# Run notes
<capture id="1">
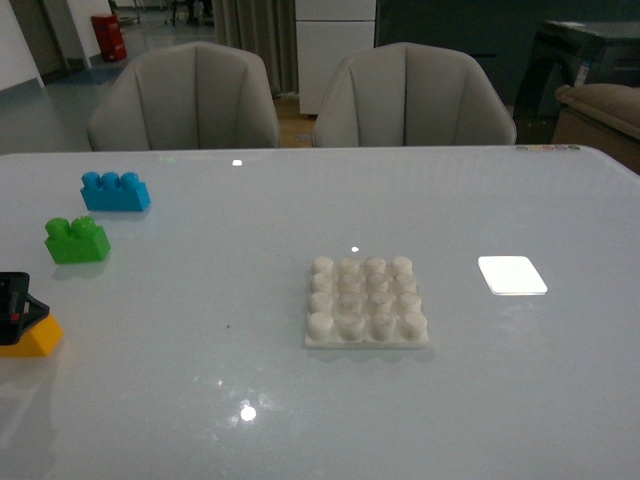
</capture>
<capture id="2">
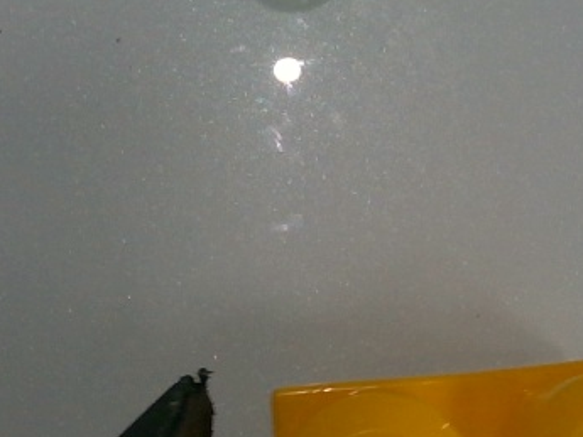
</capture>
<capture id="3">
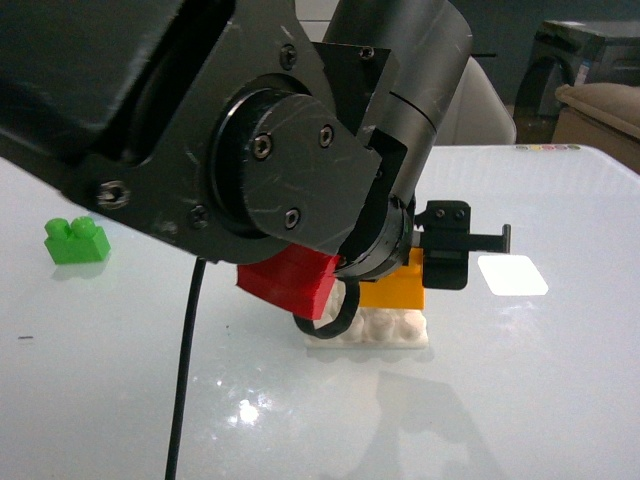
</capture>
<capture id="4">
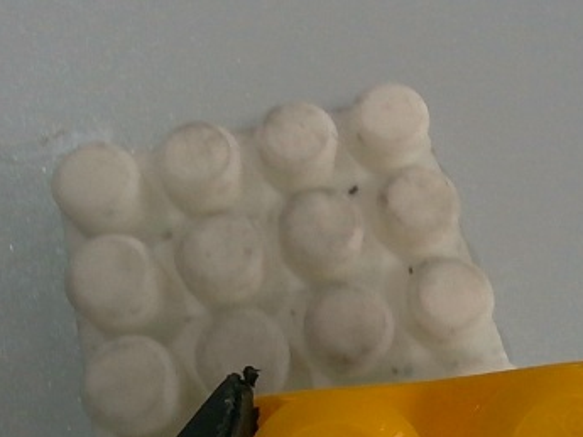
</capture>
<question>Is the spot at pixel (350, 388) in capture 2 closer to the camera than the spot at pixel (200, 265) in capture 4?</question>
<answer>Yep.</answer>
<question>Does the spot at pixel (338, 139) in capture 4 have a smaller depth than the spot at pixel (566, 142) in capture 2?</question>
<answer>Nope.</answer>
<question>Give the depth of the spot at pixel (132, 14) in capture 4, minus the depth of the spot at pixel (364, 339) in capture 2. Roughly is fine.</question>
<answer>0.12 m.</answer>
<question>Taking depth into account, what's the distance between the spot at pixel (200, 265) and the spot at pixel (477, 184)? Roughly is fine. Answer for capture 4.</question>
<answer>0.10 m.</answer>
